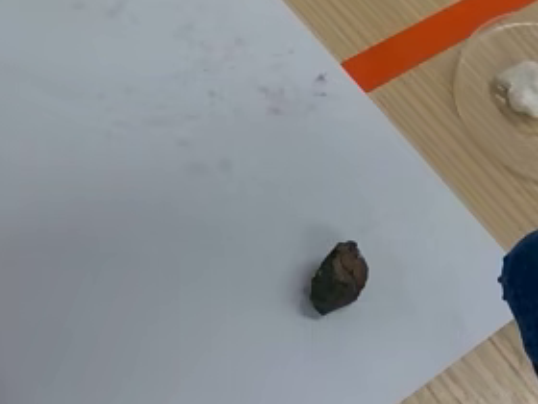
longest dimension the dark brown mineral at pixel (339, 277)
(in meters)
The physical length of the dark brown mineral at pixel (339, 277) comes to roughly 0.026 metres.
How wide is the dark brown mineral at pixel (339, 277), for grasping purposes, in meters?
The dark brown mineral at pixel (339, 277) measures 0.018 metres across.
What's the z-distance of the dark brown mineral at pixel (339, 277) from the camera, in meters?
The distance from the camera to the dark brown mineral at pixel (339, 277) is 0.278 metres.
